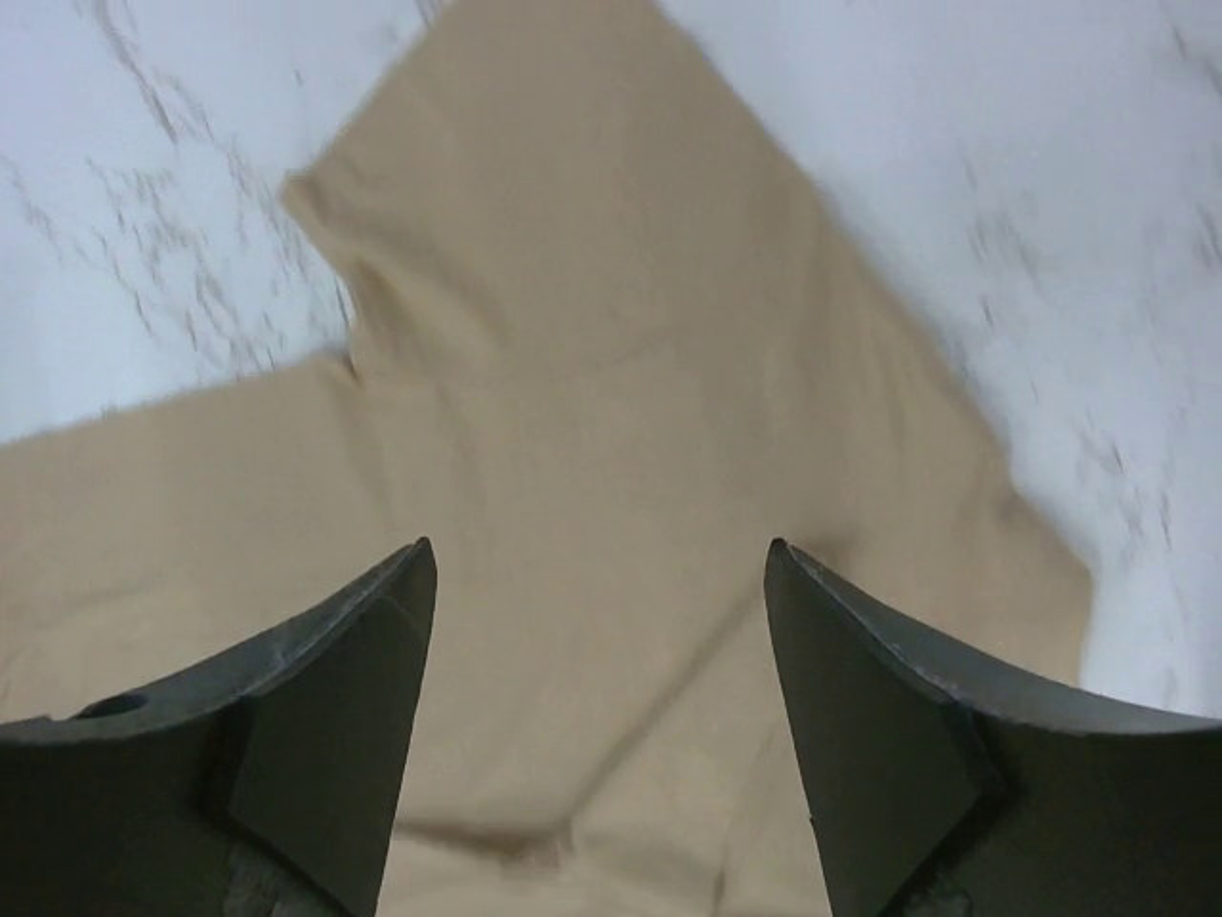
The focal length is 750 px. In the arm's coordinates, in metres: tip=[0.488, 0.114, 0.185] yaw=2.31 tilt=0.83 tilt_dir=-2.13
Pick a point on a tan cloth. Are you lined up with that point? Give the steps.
Tan cloth: at (631, 367)
Going straight down, the gripper lands at: (717, 481)
Error right in the image ≈ -0.036 m
Error up in the image ≈ 0.048 m
Image right, in the arm's axes = (cos(yaw), sin(yaw)) = (cos(2.31), sin(2.31)) = (-0.674, 0.739)
Image up, in the arm's axes = (-sin(yaw), cos(yaw)) = (-0.739, -0.674)
Move = error right × image right + error up × image up = -0.036 × (-0.674, 0.739) + 0.048 × (-0.739, -0.674) = (-0.011, -0.059) m
Target = tip + move = (0.488, 0.114) + (-0.011, -0.059) = (0.477, 0.055) m
Length of the move = √((-0.011)² + (-0.059)²) = 0.060 m
Lined up (within 0.02 m)? 0.060 ≥ 0.02, so no
